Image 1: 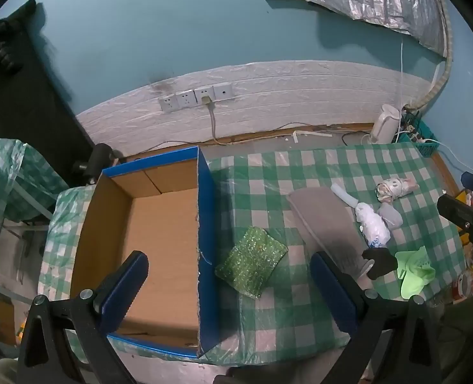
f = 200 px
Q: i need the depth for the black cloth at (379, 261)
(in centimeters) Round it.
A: 25 cm
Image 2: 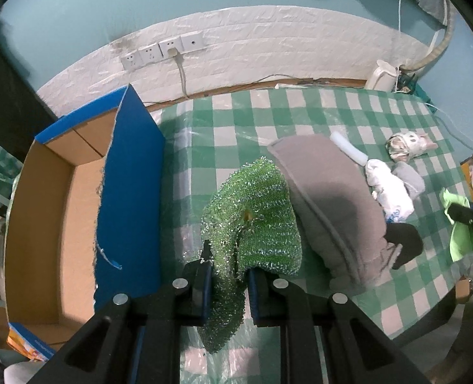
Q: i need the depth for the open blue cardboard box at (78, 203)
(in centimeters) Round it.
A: 25 cm
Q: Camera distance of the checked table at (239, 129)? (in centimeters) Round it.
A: 27 cm
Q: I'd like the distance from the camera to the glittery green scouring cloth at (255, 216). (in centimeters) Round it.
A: 11 cm
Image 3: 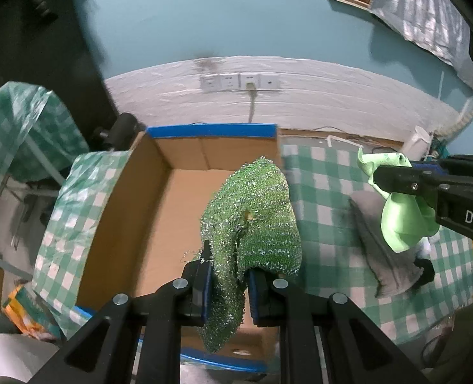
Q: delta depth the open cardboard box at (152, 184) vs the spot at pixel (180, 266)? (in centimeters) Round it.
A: 5 cm
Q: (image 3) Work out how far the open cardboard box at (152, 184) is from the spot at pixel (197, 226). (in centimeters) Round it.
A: 12 cm
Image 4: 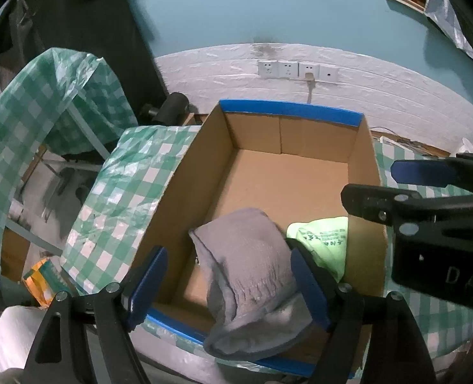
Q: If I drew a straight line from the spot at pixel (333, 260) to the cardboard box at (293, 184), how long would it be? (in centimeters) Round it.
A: 14 cm
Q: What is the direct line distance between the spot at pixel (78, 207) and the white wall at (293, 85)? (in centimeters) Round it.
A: 130 cm
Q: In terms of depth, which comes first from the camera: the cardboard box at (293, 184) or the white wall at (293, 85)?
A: The cardboard box
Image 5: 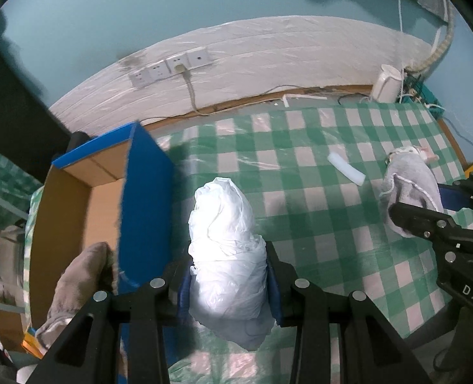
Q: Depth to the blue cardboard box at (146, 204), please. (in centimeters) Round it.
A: 21 cm
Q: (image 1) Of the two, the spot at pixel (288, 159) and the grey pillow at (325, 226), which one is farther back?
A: The spot at pixel (288, 159)
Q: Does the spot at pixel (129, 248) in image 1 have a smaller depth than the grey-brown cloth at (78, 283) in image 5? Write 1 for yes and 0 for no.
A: 0
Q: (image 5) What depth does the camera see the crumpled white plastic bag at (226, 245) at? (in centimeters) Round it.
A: 9 cm
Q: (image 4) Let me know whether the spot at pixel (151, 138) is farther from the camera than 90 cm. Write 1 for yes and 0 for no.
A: 0
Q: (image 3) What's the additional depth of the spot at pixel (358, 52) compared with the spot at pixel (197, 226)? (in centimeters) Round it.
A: 22 cm
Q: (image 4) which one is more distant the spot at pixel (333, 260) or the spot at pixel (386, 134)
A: The spot at pixel (386, 134)
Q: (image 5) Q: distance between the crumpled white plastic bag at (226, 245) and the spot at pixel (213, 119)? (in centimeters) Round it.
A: 86 cm
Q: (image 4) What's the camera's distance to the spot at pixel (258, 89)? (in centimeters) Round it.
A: 81 cm
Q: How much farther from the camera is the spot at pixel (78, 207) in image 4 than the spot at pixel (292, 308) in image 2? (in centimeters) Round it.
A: 82 cm
